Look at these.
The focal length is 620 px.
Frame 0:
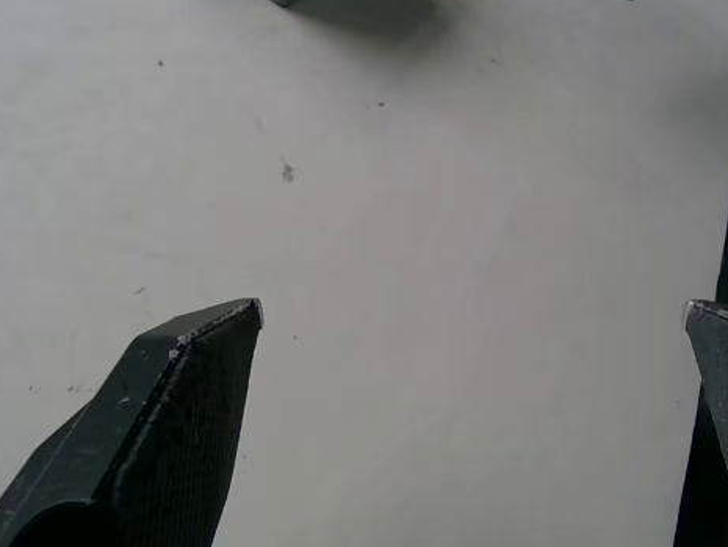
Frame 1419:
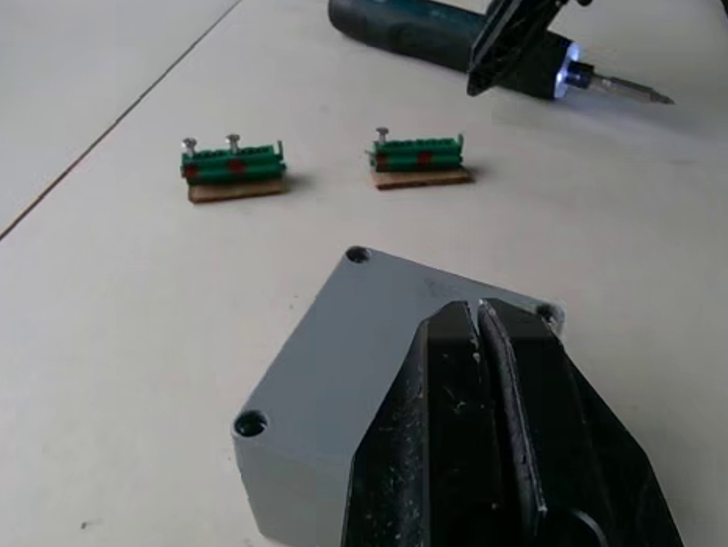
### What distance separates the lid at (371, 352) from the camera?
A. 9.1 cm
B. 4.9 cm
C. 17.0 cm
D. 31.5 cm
C

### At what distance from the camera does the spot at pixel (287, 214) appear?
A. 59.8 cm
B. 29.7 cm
B

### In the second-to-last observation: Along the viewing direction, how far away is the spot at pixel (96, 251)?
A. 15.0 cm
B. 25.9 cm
A

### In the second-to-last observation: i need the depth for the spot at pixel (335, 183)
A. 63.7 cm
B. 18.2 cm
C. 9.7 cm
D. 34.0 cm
B

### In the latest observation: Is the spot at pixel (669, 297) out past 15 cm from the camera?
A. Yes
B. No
A

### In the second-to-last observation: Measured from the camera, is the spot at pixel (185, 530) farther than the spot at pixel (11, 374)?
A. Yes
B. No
B

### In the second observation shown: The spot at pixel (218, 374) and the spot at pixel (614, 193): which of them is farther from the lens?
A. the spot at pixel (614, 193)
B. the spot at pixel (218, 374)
A

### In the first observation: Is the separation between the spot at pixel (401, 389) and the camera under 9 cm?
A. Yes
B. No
B

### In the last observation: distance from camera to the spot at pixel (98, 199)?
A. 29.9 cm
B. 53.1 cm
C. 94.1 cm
A

